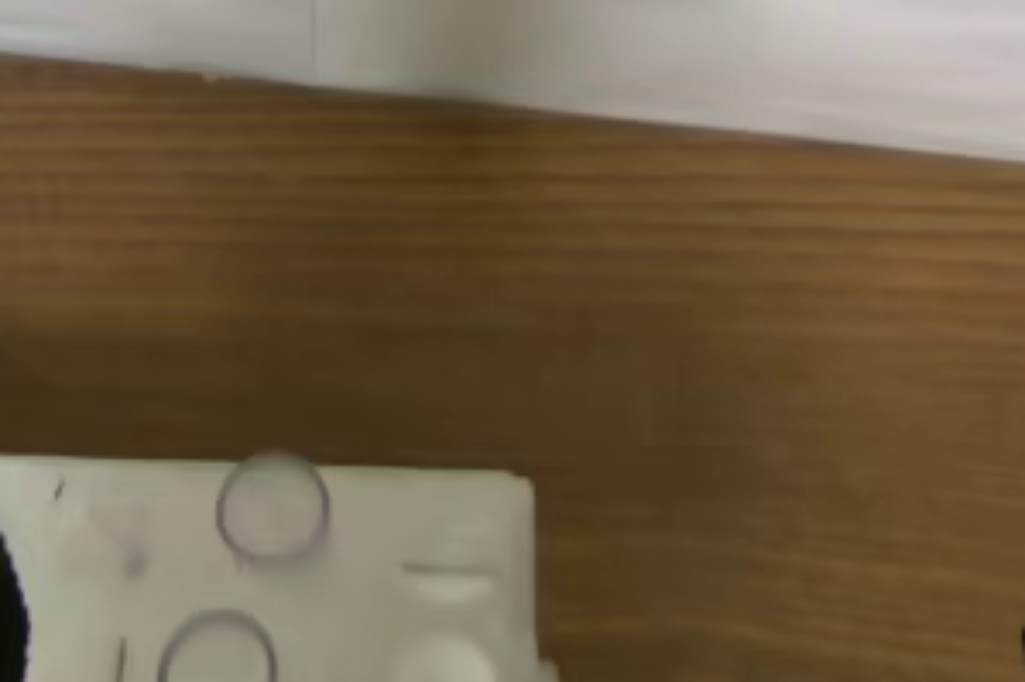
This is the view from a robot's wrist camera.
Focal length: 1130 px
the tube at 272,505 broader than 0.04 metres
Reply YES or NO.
NO
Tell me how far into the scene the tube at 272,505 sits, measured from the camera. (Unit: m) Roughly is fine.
0.21 metres
